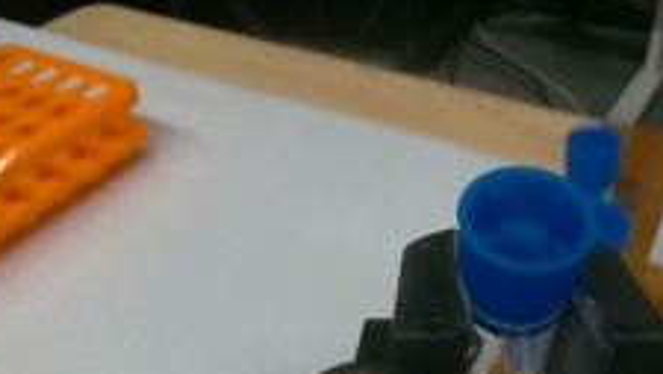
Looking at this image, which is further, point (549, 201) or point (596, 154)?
point (596, 154)

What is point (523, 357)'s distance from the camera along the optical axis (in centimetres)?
8.7

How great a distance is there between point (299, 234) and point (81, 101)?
148 mm

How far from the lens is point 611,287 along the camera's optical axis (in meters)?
0.08

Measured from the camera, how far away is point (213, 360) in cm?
29.2

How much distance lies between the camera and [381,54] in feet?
5.61

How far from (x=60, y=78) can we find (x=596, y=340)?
40.7 cm

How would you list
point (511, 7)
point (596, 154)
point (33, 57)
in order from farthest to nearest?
point (511, 7), point (33, 57), point (596, 154)

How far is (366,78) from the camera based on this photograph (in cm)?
52.3

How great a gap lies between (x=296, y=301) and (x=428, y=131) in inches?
7.47

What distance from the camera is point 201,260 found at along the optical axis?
0.35 metres

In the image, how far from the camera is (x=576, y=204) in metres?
0.08

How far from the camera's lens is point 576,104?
1583 mm

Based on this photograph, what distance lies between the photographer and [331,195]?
0.37 m

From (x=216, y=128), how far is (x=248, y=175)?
0.204 ft

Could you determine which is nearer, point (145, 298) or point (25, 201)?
point (145, 298)

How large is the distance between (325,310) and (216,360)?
0.176 ft

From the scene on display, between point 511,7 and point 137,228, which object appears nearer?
point 137,228

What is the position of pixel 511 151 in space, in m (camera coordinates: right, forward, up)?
(0.121, 0.422, 0.024)

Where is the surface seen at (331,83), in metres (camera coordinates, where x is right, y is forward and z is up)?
(0.002, 0.520, 0.080)

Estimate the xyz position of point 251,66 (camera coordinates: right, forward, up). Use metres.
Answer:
(-0.062, 0.557, 0.098)

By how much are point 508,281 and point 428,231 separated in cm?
26.7

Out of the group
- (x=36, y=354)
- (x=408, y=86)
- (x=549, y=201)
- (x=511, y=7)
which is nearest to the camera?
(x=549, y=201)
